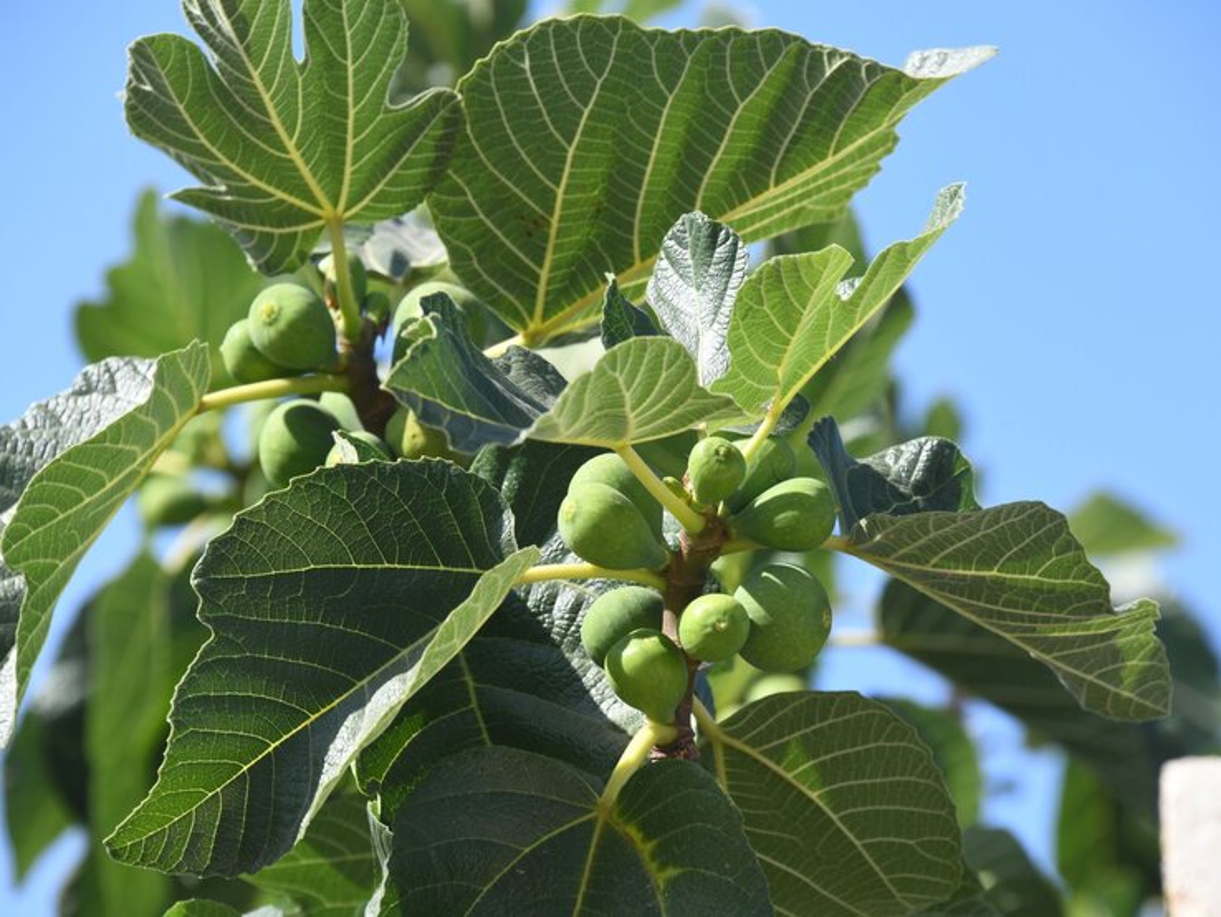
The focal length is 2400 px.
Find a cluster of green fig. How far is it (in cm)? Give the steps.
Location: (717, 618)
Edges: (584, 641), (829, 492)
Span in the image = √((829 - 584)² + (641 - 492)²) = 287 px
True span ≈ 7.2 cm
Depth = focal length × true span / span in the image = 2400 × 7.2 / 287 = 60.2 cm
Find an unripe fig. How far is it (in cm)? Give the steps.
Location: (783, 618)
Edges: (781, 563), (786, 671)
Span in the image = √((786 - 781)² + (671 - 563)²) = 108 px
True span ≈ 2.7 cm
Depth = focal length × true span / span in the image = 2400 × 2.7 / 108 = 60.0 cm
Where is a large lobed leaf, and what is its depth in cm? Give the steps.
Location: (652, 151)
Edges: (434, 211), (990, 52)
Span in the image = √((990 - 434)² + (211 - 52)²) = 578 px
True span ≈ 17.9 cm
Depth = focal length × true span / span in the image = 2400 × 17.9 / 578 = 74.3 cm
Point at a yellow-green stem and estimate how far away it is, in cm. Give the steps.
Location: (272, 391)
Edges: (199, 401), (346, 379)
Span in the image = √((346 - 199)² + (401 - 379)²) = 149 px
True span ≈ 4.4 cm
Depth = focal length × true span / span in the image = 2400 × 4.4 / 149 = 70.9 cm
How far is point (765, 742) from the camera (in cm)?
67.7
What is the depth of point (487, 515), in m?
0.626
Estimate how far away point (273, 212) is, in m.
0.743
